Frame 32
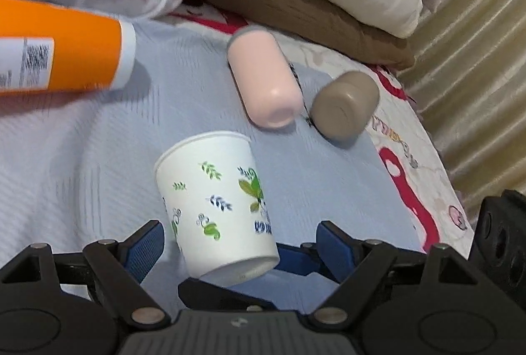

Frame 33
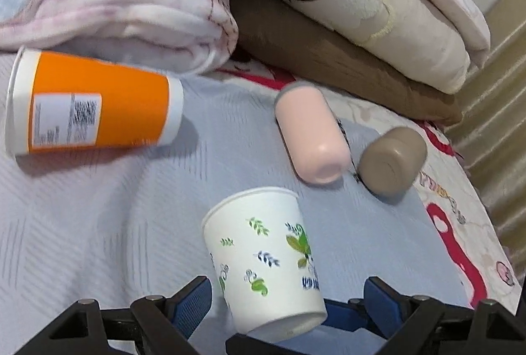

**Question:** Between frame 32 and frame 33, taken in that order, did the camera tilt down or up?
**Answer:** Up

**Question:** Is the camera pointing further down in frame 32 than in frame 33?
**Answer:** Yes

